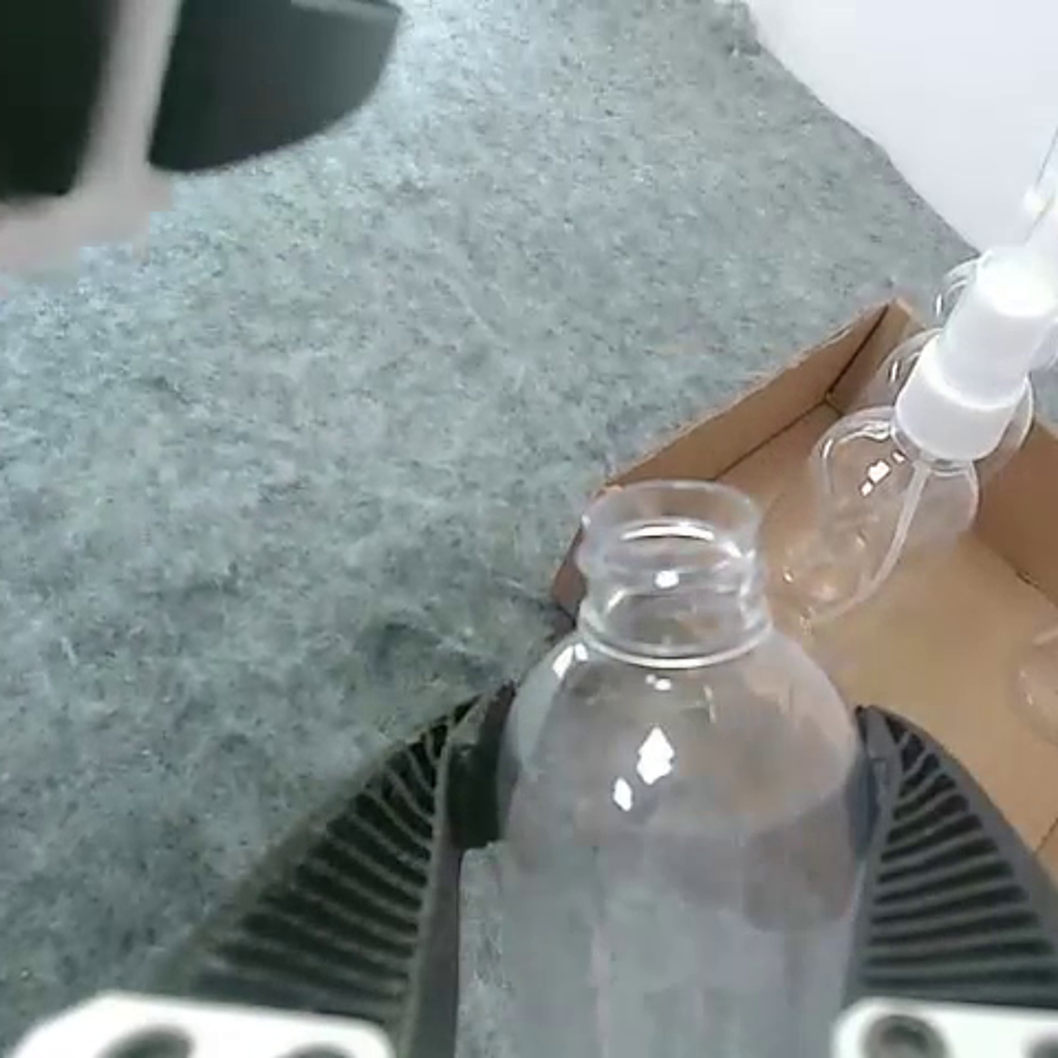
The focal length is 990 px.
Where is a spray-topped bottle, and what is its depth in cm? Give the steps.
Location: (887, 494)
Edge pixels: (874, 408), (978, 500)
Size in the image = √((978 - 874)² + (500 - 408)²) = 139 px
Actual size ≈ 3.7 cm
Depth = focal length × actual size / size in the image = 990 × 3.7 / 139 = 26.4 cm
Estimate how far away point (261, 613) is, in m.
0.289
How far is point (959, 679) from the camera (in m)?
0.357
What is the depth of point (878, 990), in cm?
8.4
